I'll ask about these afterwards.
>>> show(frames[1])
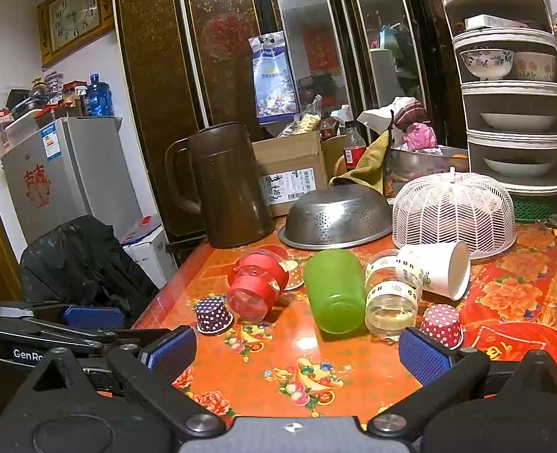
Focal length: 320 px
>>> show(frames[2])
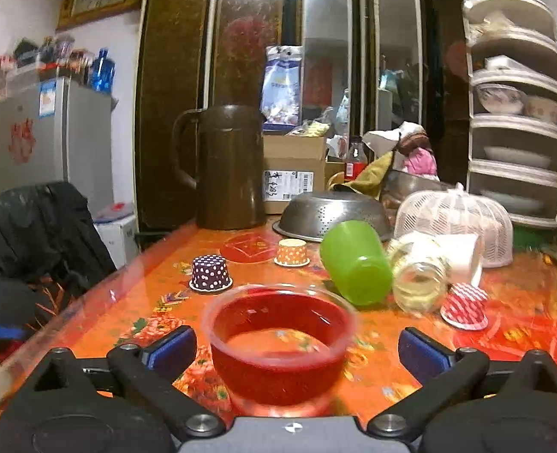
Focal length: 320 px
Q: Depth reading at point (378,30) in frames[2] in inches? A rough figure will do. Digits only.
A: 44
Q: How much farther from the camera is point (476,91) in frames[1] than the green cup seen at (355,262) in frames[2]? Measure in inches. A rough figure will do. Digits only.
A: 7
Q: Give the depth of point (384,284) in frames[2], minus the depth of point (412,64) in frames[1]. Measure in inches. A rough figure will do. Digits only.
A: -31
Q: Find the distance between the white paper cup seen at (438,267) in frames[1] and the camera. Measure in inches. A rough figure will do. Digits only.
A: 12
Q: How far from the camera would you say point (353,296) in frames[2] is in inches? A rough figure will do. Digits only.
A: 12
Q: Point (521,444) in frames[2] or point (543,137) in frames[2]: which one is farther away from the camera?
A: point (543,137) in frames[2]
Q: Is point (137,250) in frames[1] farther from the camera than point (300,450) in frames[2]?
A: yes
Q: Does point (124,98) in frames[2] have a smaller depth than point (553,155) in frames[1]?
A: no
